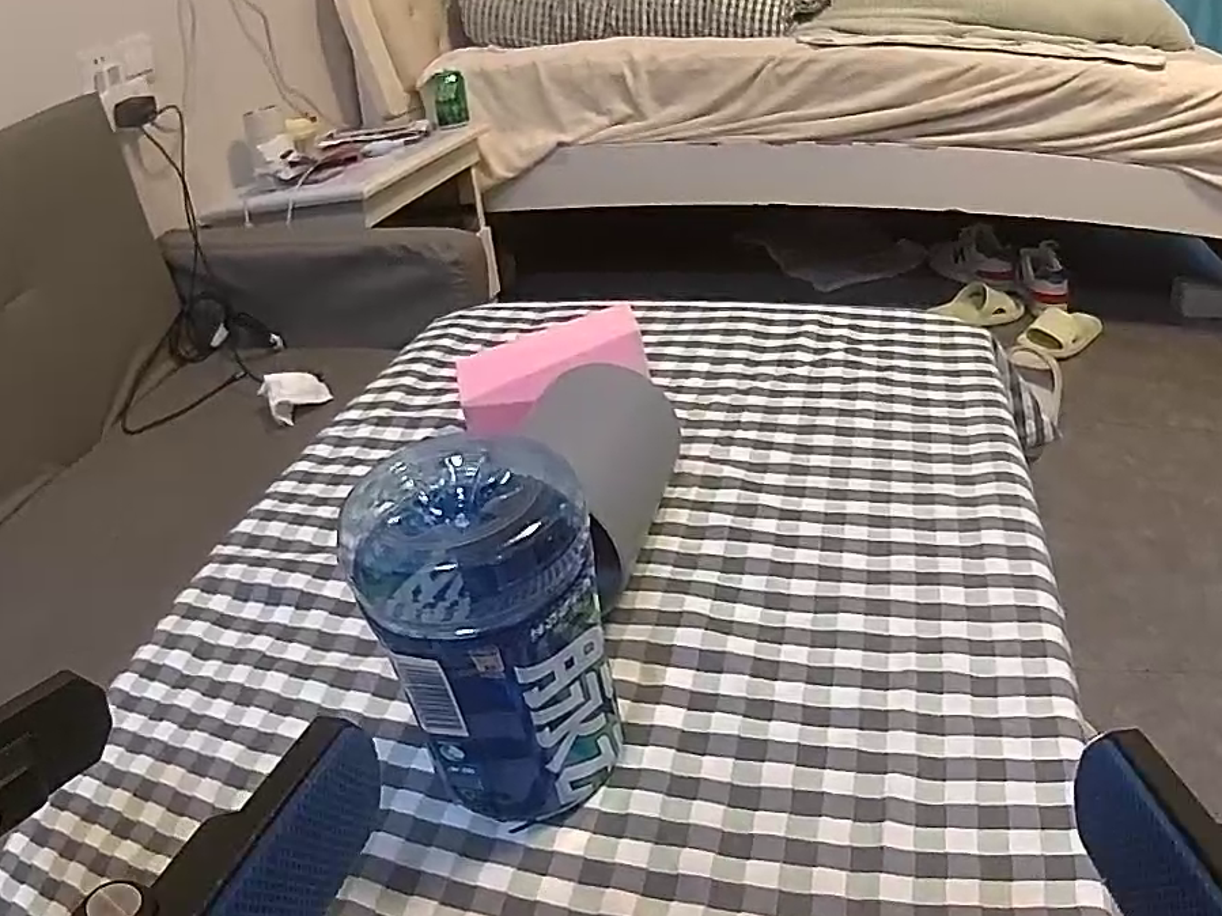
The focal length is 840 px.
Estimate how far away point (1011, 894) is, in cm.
22.0
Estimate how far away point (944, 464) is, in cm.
40.9
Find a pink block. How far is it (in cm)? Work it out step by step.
Position in the image: (500, 379)
Edge pixels: (461, 404), (640, 337)
Size in the image = sqrt((640 - 461)**2 + (404 - 337)**2) = 191 px
True size ~ 9.7 cm
Depth = focal length * true size / size in the image = 840 * 9.7 / 191 = 42.7 cm
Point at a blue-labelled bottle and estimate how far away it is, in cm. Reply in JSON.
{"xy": [462, 538], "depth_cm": 20.9}
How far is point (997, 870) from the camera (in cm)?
22.8
